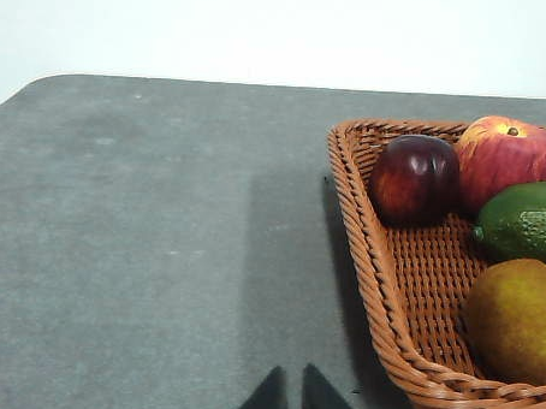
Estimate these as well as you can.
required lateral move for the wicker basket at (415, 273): right
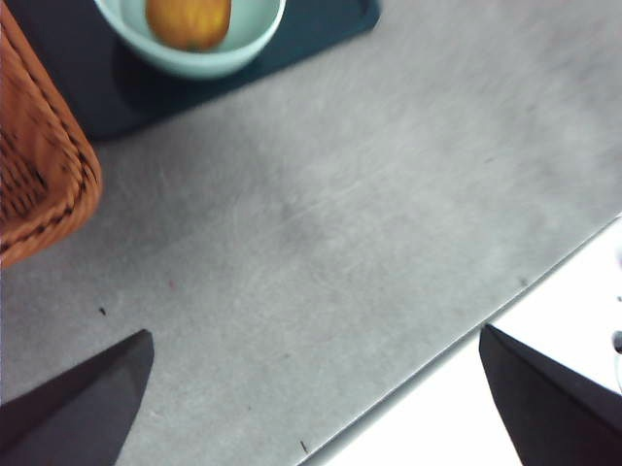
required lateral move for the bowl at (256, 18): left
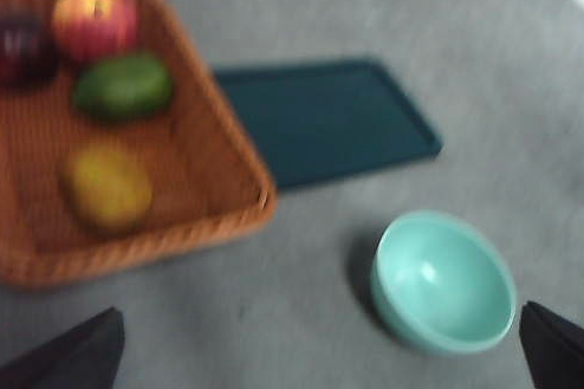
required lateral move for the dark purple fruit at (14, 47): left
